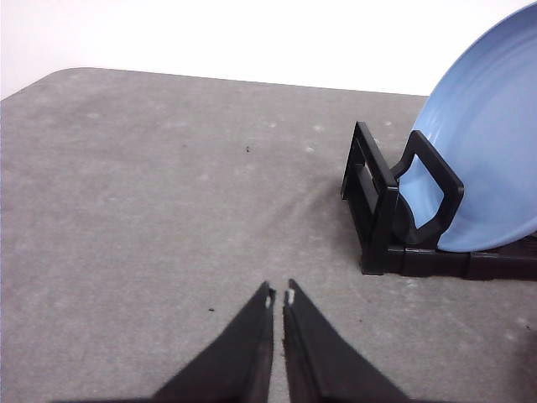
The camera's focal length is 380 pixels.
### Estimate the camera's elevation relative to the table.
0.206 m

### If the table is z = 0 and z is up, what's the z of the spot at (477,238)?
0.052 m

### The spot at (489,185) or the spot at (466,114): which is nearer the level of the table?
The spot at (489,185)

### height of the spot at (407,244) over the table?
0.027 m

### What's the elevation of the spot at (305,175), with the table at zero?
0.000 m

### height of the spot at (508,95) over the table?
0.131 m

